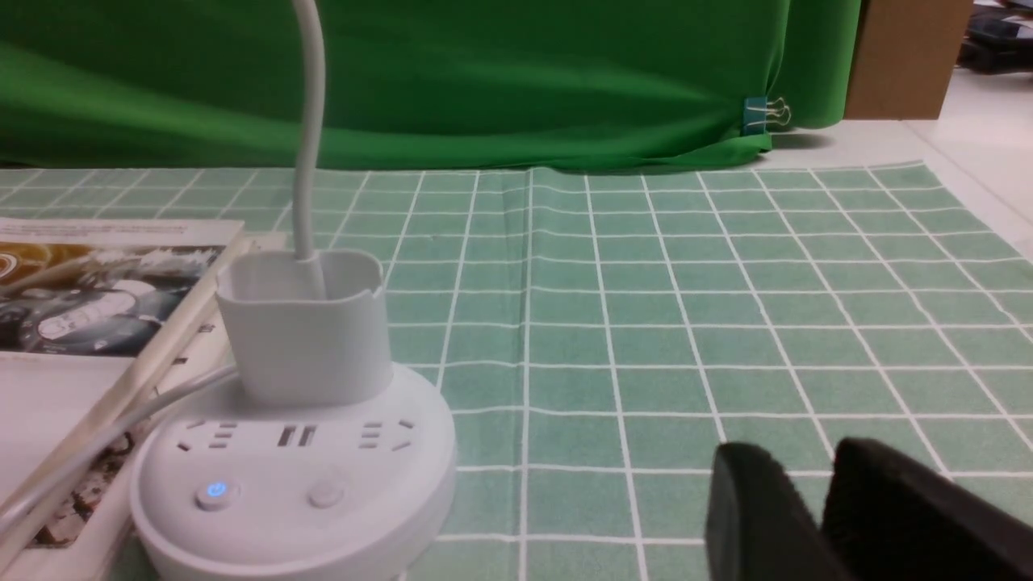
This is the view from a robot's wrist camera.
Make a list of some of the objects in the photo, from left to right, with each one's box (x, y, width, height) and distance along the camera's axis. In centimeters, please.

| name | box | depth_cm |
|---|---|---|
| green cloth | [0, 0, 859, 171] | 63.8 |
| green cloth | [0, 164, 1033, 417] | 43.2 |
| white power strip | [130, 365, 325, 216] | 29.4 |
| brown cardboard box | [844, 0, 129, 119] | 69.6 |

